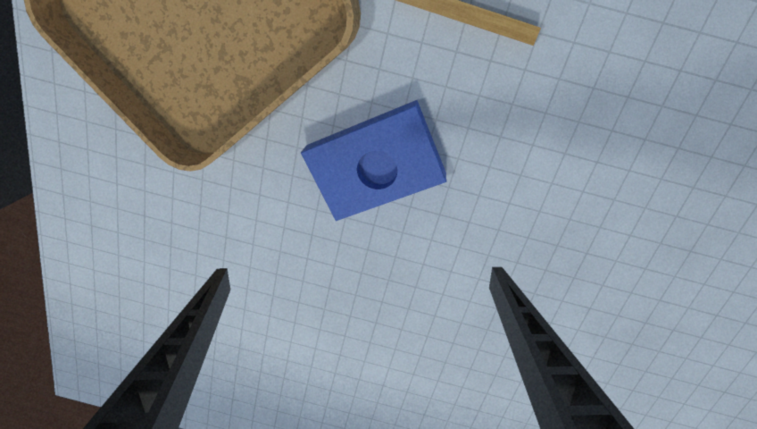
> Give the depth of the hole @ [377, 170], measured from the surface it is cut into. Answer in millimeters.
roughly 8 mm
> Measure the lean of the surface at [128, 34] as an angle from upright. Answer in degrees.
roughly 90 deg
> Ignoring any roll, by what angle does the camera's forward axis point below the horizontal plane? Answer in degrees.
roughly 63 deg
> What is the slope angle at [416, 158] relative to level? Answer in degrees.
roughly 0 deg
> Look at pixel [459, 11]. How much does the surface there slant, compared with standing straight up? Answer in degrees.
roughly 90 deg
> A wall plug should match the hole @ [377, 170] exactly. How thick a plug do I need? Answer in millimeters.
roughly 25 mm
